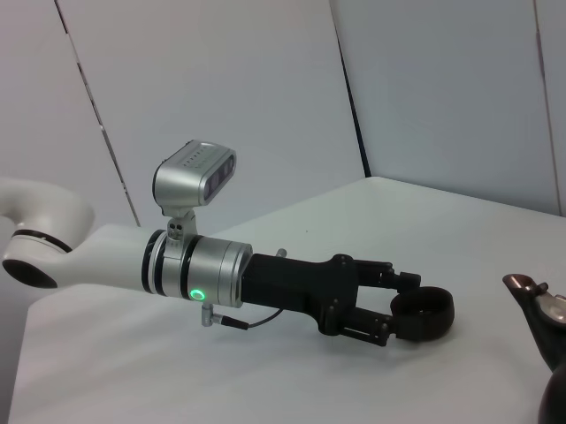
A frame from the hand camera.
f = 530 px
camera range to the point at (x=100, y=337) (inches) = 24
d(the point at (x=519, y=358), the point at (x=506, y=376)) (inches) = 1
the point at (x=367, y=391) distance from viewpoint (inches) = 16
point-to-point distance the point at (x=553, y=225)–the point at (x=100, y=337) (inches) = 20
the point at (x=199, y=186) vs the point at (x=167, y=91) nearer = point at (x=199, y=186)
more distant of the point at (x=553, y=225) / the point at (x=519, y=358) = point at (x=553, y=225)
